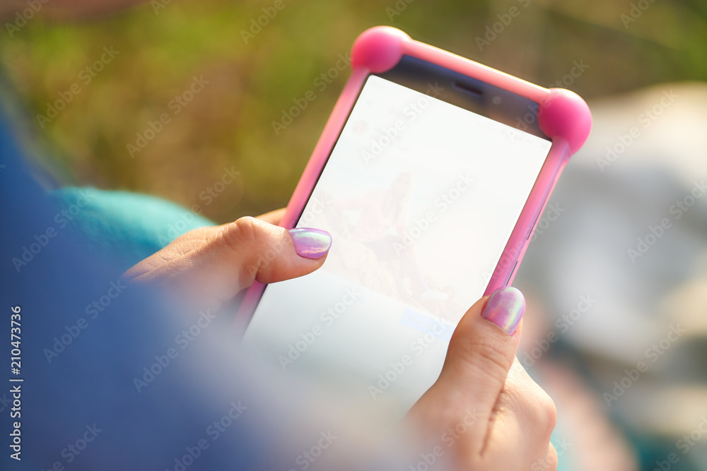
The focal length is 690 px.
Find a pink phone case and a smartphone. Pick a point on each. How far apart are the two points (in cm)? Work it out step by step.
Pink phone case: at (552, 122), depth ~ 22.2 cm
Smartphone: at (411, 216), depth ~ 22.7 cm
Offset across the image ~ 5.4 cm
Depth offset = 22.7 - 22.2 = 0.5 cm
Distance = sqrt(offset across the image**2 + depth offset**2) = sqrt(5.4**2 + 0.5**2) = 5.4 cm
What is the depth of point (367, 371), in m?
0.221
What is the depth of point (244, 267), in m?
0.211
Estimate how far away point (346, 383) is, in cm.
21.9
